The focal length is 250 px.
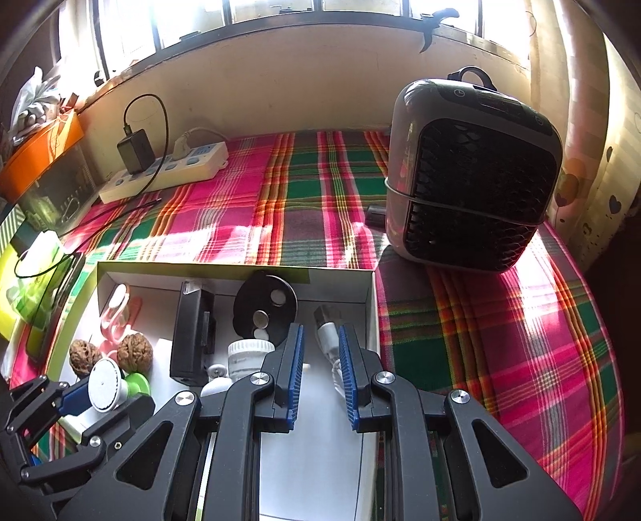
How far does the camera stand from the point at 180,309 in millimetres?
134

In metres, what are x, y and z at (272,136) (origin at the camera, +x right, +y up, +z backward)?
(-0.077, 0.220, -0.365)

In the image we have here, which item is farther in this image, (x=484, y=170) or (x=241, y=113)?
(x=241, y=113)

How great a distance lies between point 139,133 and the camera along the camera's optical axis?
0.870ft

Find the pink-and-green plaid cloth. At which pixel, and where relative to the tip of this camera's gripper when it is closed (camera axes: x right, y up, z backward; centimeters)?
(321, 200), offset (0.1, 10.5, -11.3)

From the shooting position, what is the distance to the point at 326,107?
342mm

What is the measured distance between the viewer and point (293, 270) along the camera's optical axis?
14.1 cm

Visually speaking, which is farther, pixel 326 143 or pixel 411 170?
pixel 326 143

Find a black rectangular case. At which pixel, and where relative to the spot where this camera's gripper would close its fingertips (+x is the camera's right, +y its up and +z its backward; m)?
(192,333), offset (-0.074, -0.001, 0.003)

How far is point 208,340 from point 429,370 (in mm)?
135

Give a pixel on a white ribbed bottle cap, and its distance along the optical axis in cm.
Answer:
(248, 355), 11.8 cm

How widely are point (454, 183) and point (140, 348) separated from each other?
0.221 metres

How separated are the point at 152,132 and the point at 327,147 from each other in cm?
33.9

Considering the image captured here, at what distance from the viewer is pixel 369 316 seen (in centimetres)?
13.9

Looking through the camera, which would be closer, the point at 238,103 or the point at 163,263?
the point at 163,263

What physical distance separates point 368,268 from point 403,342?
63 mm

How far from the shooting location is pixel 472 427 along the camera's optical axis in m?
0.054

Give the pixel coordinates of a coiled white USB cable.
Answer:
[327, 333]

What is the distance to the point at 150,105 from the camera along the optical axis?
0.974 ft

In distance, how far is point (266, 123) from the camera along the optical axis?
14.28 inches

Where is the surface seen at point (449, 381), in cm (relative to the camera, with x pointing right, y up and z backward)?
(8.0, -6.9, -12.4)
